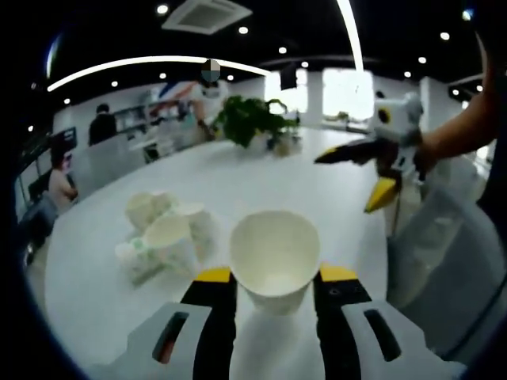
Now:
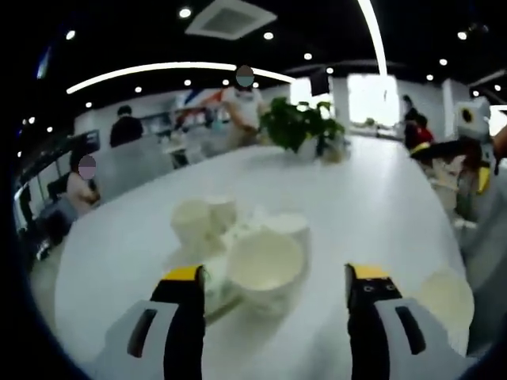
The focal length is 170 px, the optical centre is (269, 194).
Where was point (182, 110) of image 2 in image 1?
[156, 103]
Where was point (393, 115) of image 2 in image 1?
[366, 110]
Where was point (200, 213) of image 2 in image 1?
[144, 203]
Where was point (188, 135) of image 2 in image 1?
[160, 129]
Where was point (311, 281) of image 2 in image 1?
[218, 256]
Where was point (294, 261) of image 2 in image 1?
[183, 233]
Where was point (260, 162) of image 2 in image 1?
[215, 157]
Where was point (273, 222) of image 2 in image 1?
[184, 208]
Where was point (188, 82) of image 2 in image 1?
[164, 75]
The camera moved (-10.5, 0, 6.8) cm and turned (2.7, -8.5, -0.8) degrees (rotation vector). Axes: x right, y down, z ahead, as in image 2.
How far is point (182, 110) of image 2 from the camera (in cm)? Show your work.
Match in image 1: (156, 103)
Lens distortion: too large to triangulate
Estimated depth ≈ 416.3 cm
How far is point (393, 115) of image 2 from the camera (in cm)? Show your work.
Match in image 1: (366, 110)
Lens distortion: too large to triangulate
Estimated depth ≈ 358.7 cm
